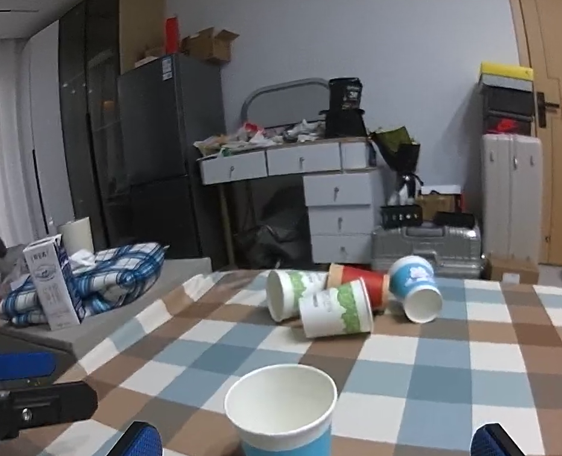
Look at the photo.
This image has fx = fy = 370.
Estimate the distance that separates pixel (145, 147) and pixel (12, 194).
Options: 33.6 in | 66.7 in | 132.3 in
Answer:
66.7 in
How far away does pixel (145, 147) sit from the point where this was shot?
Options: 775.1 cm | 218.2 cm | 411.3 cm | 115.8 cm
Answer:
218.2 cm
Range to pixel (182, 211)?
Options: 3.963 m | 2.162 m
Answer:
2.162 m
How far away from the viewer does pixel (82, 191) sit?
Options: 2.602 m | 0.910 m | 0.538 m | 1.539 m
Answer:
2.602 m
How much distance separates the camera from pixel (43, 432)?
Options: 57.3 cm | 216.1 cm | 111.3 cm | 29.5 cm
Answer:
29.5 cm
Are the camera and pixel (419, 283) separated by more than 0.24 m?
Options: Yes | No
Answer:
Yes
